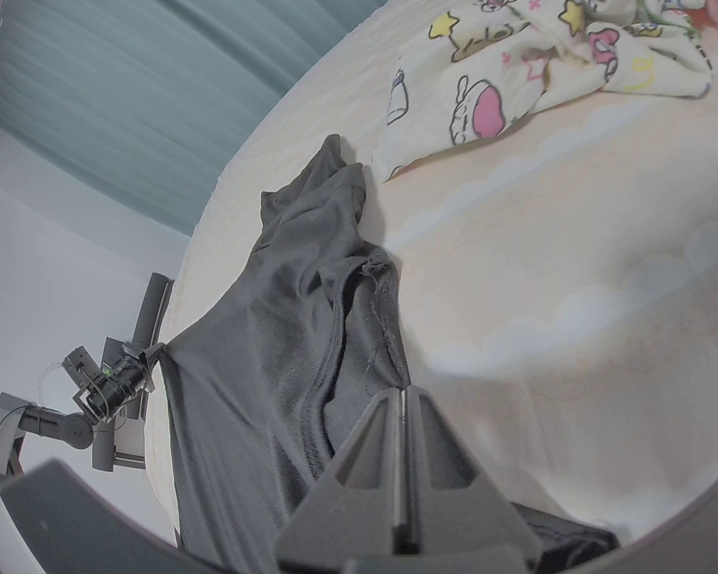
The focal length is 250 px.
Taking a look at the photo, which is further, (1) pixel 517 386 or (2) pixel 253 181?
(2) pixel 253 181

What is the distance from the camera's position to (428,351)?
11.0 centimetres

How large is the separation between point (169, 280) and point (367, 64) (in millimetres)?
2430

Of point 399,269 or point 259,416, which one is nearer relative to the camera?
point 399,269

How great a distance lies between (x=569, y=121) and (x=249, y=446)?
0.295 meters

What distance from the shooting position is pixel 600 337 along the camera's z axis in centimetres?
6.3

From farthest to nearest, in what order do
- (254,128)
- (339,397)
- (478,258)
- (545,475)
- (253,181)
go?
(254,128) → (253,181) → (339,397) → (478,258) → (545,475)

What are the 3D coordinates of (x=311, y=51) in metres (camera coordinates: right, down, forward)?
(-0.285, -1.164, 0.956)

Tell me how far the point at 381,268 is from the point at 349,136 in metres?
0.190

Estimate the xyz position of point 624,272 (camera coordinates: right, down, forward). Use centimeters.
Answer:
(9.4, -0.3, 6.0)

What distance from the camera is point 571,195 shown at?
0.079 meters

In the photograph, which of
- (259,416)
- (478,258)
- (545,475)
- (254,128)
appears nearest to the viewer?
(545,475)

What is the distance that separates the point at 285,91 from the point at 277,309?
1.502m

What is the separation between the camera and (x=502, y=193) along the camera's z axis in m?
0.104

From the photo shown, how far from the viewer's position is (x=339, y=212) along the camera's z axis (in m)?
0.161

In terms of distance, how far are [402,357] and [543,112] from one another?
0.149 meters

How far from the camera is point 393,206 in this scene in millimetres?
156

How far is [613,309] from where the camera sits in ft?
0.200

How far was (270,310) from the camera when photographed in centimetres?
18.0

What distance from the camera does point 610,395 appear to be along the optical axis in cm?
5.5

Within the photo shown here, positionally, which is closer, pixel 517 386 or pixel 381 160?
pixel 517 386

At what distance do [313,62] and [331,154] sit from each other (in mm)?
1326

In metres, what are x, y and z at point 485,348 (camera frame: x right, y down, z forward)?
(0.050, 0.026, 0.092)
